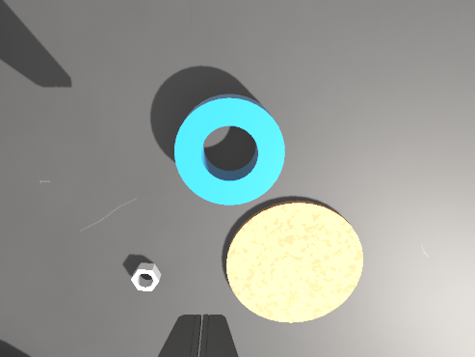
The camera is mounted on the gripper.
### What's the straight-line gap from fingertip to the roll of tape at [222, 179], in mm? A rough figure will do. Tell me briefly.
Approximately 87 millimeters.

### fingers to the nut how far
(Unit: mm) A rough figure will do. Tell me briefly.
The nut is 117 millimeters away.

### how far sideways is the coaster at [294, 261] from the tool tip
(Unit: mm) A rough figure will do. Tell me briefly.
Approximately 54 millimeters to the right.

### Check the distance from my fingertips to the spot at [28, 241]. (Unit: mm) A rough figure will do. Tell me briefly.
159 millimeters from the fingertips.

